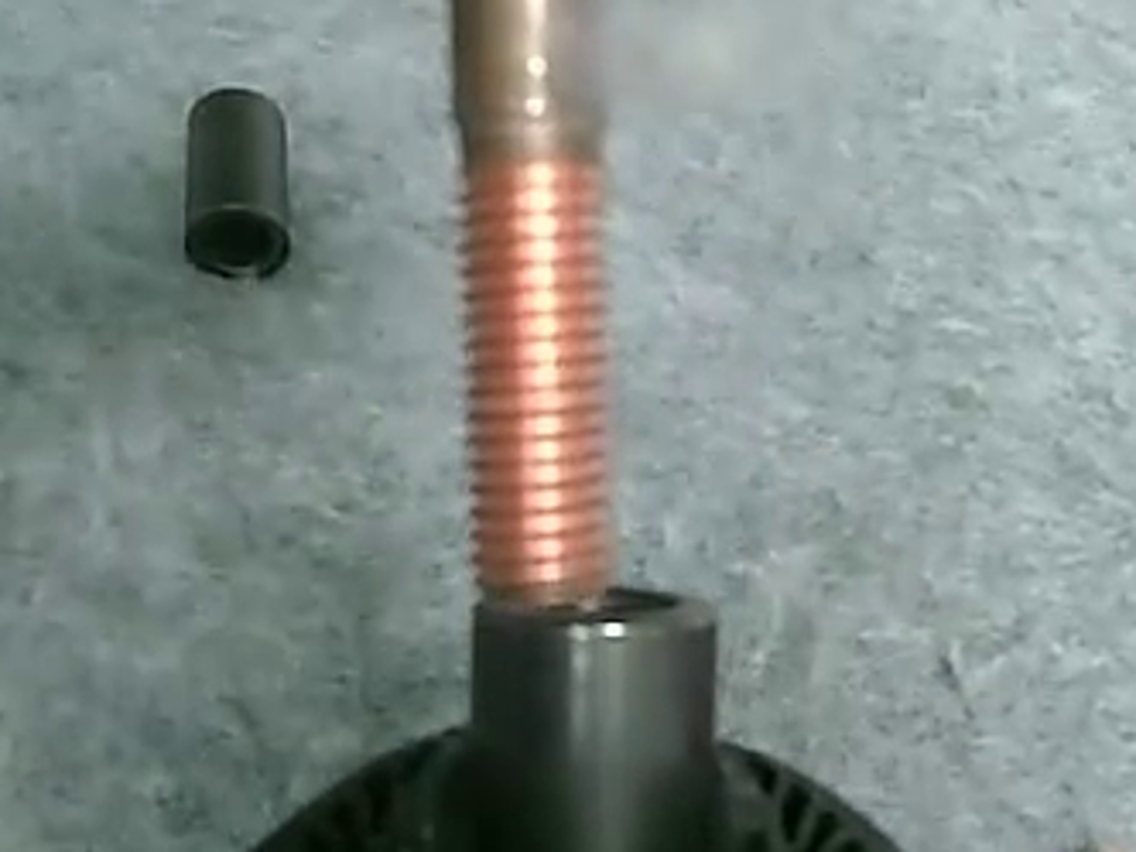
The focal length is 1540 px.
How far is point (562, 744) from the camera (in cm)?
11.3
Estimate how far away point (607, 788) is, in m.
0.11
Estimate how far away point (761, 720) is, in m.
0.23
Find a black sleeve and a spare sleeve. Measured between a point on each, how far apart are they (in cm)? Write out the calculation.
Black sleeve: pixel (593, 792), depth ≈ 11.3 cm
Spare sleeve: pixel (241, 183), depth ≈ 26.4 cm
Gap across the image ≈ 10.1 cm
Depth gap = 26.4 - 11.3 = 15.1 cm
Total distance = √(gap across the image² + depth gap²) = √(10.1² + 15.1²) = 18.2 cm
